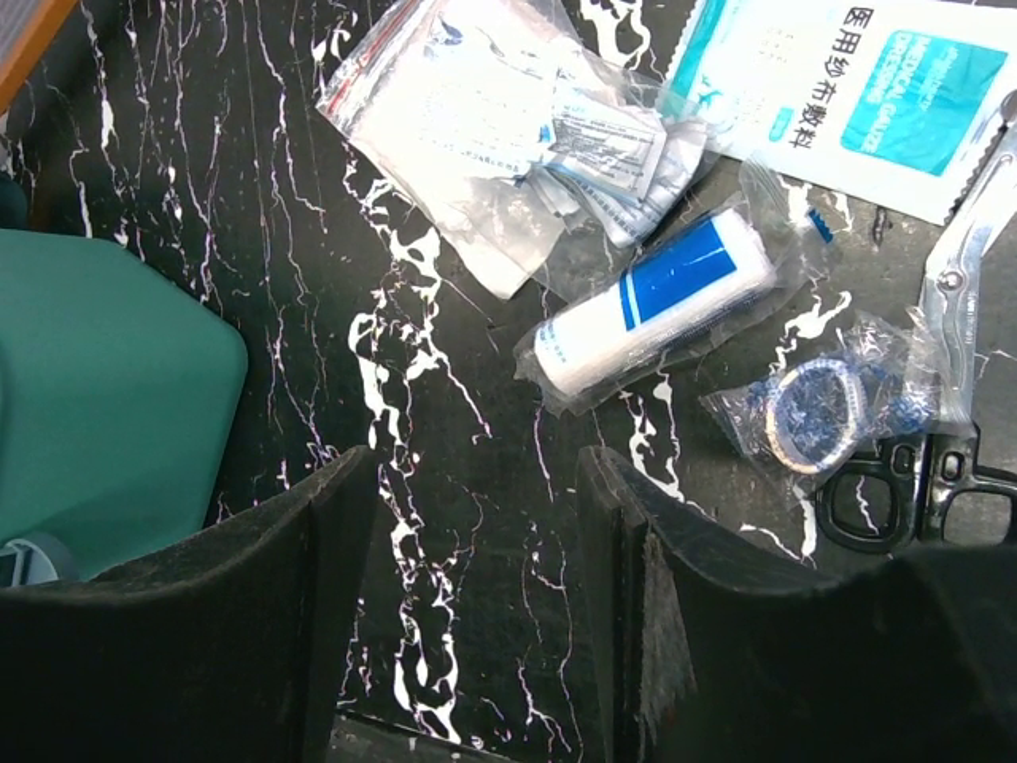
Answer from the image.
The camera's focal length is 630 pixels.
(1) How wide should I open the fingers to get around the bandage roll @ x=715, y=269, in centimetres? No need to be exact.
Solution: 3 centimetres
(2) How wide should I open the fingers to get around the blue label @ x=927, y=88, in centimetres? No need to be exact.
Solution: 3 centimetres
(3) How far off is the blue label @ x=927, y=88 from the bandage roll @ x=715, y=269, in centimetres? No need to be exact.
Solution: 8 centimetres
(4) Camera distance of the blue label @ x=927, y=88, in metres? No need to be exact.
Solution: 0.19 metres
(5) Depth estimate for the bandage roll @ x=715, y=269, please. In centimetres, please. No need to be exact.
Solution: 20 centimetres
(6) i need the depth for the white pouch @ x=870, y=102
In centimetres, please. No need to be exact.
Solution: 19 centimetres
